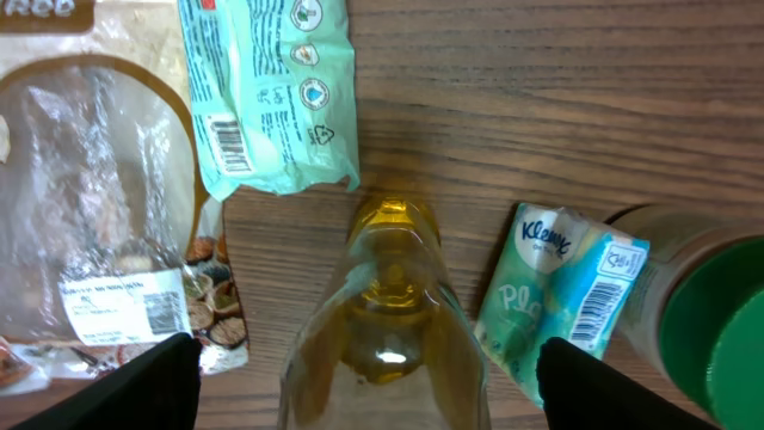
> Find the displacement vector from the gripper fingertips to the barcode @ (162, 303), in cm, with components along the camera axes, x right, y up, z backward.
(-10.3, -0.8, -8.8)
> If the gripper's fingertips are the origin and the axes are the camera's (x right, y up, z backward), what are the pale green packet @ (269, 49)'s coordinates in cm?
(-4.5, 10.2, -6.3)
